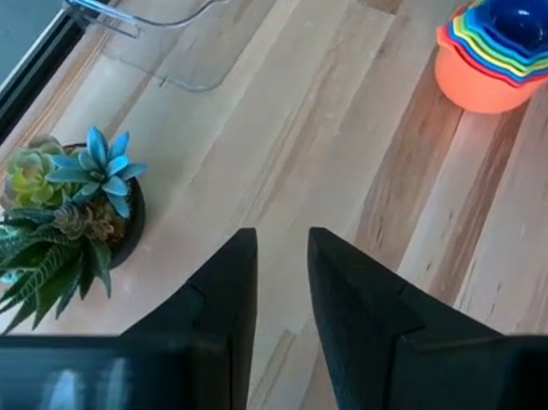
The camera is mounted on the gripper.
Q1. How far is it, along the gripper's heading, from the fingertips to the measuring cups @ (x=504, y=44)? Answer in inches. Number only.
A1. 8.4

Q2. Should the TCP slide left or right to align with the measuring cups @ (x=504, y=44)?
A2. right

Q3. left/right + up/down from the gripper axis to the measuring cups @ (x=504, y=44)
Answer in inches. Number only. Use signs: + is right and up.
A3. [6.6, 1.5]

